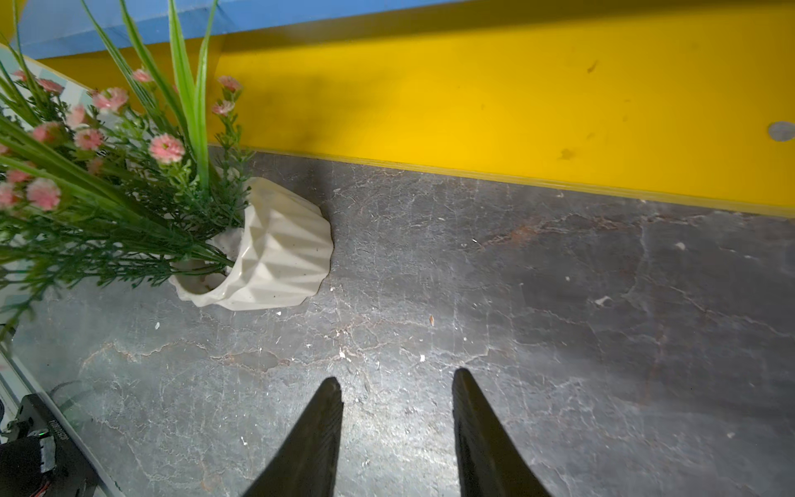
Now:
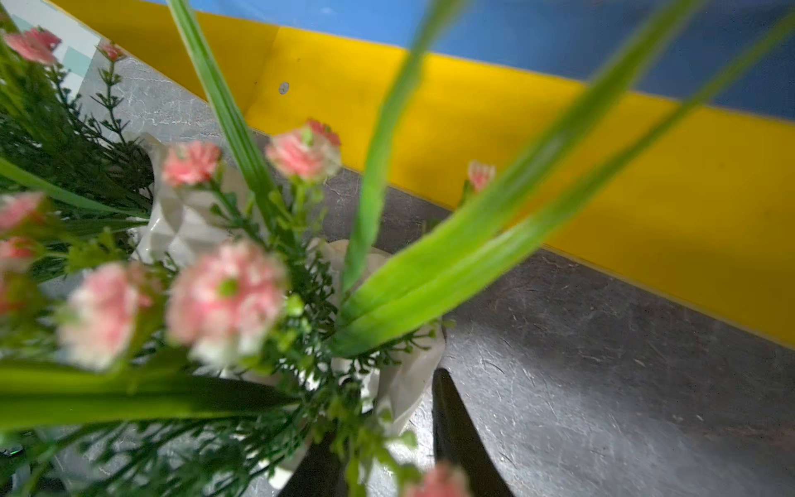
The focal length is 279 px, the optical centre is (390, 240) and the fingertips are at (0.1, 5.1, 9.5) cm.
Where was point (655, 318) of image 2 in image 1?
[446, 189]
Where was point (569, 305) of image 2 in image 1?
[401, 197]
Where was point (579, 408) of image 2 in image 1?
[412, 259]
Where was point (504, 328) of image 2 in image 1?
[367, 224]
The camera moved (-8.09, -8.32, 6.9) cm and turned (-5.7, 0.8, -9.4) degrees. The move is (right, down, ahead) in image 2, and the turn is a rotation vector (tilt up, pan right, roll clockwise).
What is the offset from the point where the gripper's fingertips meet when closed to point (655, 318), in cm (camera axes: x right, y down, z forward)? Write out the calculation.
Same point in image 1: (446, 189)
Lens distortion: small
Without the rotation = (446, 189) rotated by (5.7, -0.8, 9.4) degrees = (453, 170)
Parallax in x = 453 - 655 = -202 px
Pixels from centre = 453 - 390 = 63 px
Depth = (focal length * move right - pixels from centre * move ahead) / parallax = (279 * (-8.09) - 63 * 6.9) / (-202) = (-2257.11 - 434.7) / (-202) = -2691.81 / (-202) = 13.3 cm
Right of the camera: about 12.7 cm
Down from the camera: about 3.5 cm
From the fingertips = (right, down, depth) - fingertips = (12.7, 3.5, 13.3) - (0.1, 5.1, 9.5) = (12.6, -1.6, 3.8) cm
If I closed now, would that point be between the fingertips? no
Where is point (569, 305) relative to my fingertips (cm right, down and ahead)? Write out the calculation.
Same point in image 1: (401, 197)
Lens distortion: small
Without the rotation = (401, 197) rotated by (5.7, -0.8, 9.4) degrees = (407, 170)
Parallax in x = 407 - 569 = -162 px
Pixels from centre = 407 - 390 = 17 px
Depth = (focal length * move right - pixels from centre * move ahead) / parallax = (279 * (-8.09) - 17 * 6.9) / (-162) = (-2257.11 - 117.3) / (-162) = -2374.41 / (-162) = 14.7 cm
Right of the camera: about 9.5 cm
Down from the camera: about 3.2 cm
From the fingertips = (right, down, depth) - fingertips = (9.5, 3.2, 14.7) - (0.1, 5.1, 9.5) = (9.4, -1.9, 5.2) cm
If I closed now, would that point be between the fingertips? no
